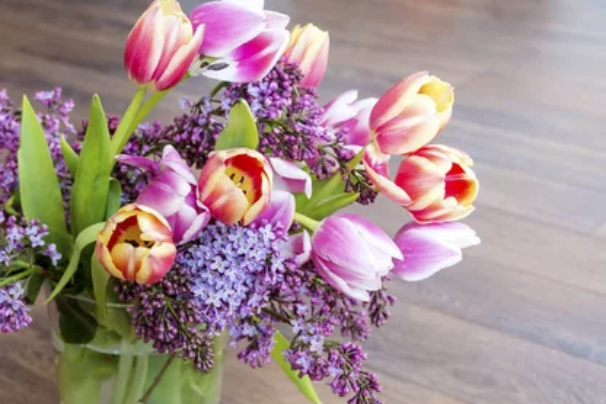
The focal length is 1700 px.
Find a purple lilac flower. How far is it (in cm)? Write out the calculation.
Location: (207, 290)
Edges: (143, 339), (280, 235)
Apparent size = sqrt((280 - 143)**2 + (339 - 235)**2) = 172 px
True size ~ 13.7 cm
Distance = focal length * true size / apparent size = 1700 * 13.7 / 172 = 135.4 cm
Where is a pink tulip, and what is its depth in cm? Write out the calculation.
Location: (172, 194)
Edges: (146, 158), (197, 235)
Apparent size = sqrt((197 - 146)**2 + (235 - 158)**2) = 92 px
True size ~ 7.3 cm
Distance = focal length * true size / apparent size = 1700 * 7.3 / 92 = 134.9 cm
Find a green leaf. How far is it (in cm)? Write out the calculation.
Location: (40, 180)
Edges: (24, 96), (64, 255)
Apparent size = sqrt((64 - 24)**2 + (255 - 96)**2) = 164 px
True size ~ 14.3 cm
Distance = focal length * true size / apparent size = 1700 * 14.3 / 164 = 148.2 cm
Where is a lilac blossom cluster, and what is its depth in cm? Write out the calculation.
Location: (258, 311)
Edges: (121, 285), (378, 384)
Apparent size = sqrt((378 - 121)**2 + (384 - 285)**2) = 275 px
True size ~ 22.1 cm
Distance = focal length * true size / apparent size = 1700 * 22.1 / 275 = 136.6 cm
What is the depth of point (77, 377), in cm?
162.8
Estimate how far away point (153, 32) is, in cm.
135.5
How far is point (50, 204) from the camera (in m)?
1.50
